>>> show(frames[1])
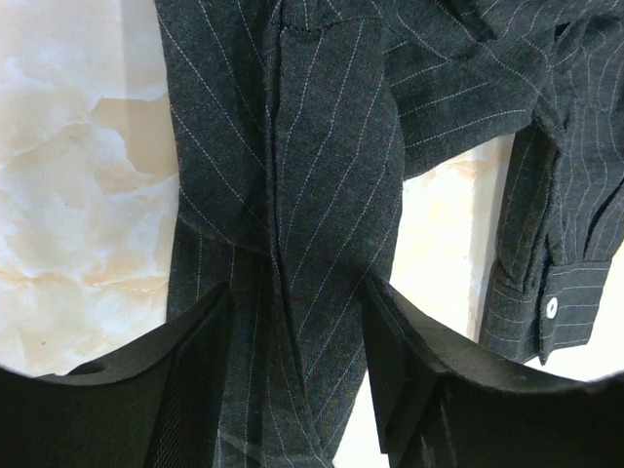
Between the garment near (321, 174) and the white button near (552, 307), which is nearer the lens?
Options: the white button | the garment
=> the garment
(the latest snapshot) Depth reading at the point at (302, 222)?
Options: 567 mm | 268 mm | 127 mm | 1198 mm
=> 127 mm
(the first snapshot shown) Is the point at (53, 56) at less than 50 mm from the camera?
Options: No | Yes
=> No
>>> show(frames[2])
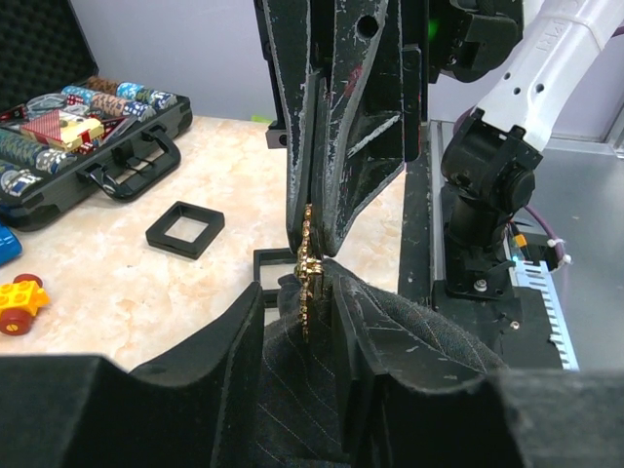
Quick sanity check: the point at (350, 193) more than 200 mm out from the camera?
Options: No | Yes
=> No
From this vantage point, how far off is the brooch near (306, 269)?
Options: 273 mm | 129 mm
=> 129 mm
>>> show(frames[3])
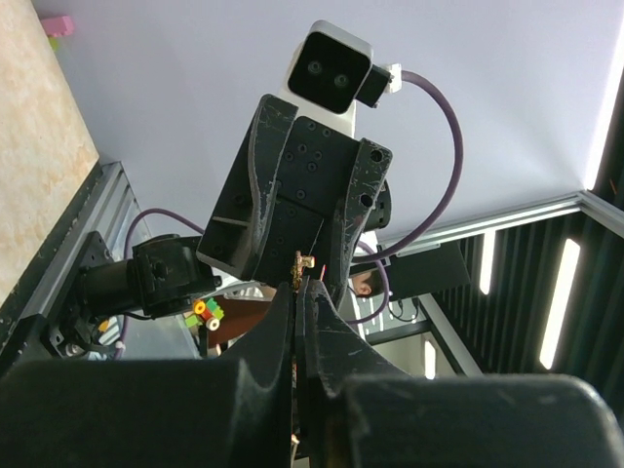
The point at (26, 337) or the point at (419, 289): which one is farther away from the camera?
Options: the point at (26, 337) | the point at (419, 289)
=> the point at (419, 289)
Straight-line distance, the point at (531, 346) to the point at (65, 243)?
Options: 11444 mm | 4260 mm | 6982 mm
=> 4260 mm
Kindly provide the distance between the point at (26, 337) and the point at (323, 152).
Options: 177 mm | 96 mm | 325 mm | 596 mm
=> 325 mm
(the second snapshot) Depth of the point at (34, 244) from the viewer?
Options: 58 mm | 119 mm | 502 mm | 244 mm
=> 502 mm
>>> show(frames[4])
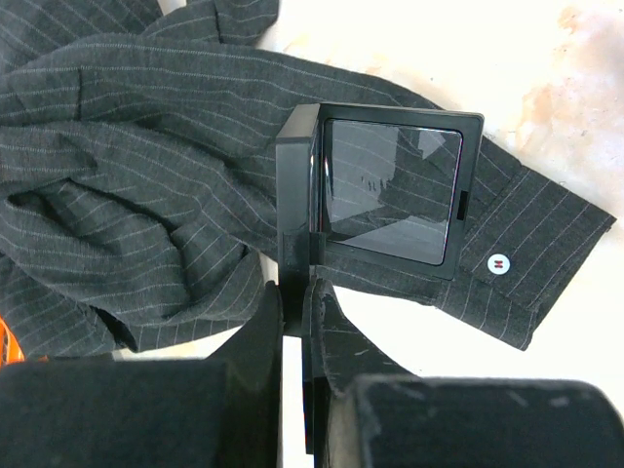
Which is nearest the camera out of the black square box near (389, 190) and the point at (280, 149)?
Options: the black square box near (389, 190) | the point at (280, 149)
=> the point at (280, 149)
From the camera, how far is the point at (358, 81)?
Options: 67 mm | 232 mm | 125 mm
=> 232 mm
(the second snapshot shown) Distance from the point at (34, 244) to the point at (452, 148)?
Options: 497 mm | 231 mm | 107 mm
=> 497 mm
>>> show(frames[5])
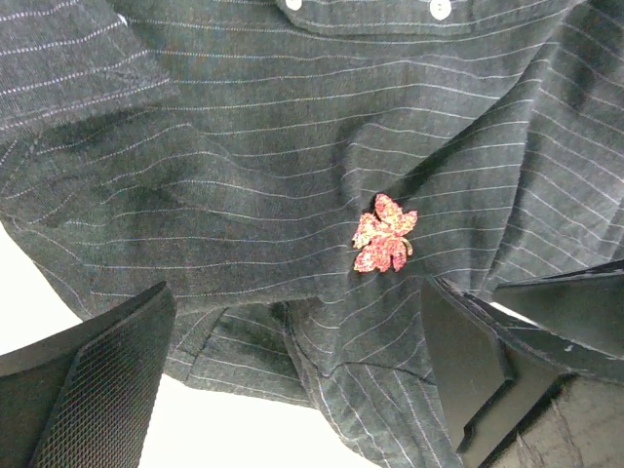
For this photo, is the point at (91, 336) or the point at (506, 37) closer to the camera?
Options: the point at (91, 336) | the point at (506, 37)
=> the point at (91, 336)
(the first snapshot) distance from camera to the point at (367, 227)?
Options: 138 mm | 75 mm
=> 138 mm
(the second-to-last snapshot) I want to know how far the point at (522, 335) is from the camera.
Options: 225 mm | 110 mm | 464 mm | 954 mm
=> 225 mm
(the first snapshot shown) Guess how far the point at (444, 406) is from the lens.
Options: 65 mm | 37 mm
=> 65 mm
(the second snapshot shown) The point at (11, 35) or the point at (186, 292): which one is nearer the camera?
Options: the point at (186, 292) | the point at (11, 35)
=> the point at (186, 292)
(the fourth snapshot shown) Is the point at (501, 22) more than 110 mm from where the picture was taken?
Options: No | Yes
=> Yes
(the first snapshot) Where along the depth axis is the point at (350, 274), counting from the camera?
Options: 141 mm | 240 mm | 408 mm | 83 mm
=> 141 mm
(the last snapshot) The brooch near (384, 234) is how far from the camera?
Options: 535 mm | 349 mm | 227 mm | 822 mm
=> 227 mm
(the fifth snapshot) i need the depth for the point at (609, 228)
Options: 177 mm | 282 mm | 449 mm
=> 282 mm
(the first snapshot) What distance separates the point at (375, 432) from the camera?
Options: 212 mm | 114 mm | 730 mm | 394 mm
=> 212 mm
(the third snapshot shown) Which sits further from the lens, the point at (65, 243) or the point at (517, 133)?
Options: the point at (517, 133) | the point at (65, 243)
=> the point at (517, 133)
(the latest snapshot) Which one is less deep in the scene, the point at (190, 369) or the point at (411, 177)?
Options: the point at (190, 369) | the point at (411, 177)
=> the point at (190, 369)
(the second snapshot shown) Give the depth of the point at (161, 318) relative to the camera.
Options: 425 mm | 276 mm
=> 425 mm
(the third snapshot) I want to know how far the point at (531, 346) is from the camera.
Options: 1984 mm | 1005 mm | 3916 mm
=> 3916 mm
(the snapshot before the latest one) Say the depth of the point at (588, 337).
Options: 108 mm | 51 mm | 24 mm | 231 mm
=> 231 mm
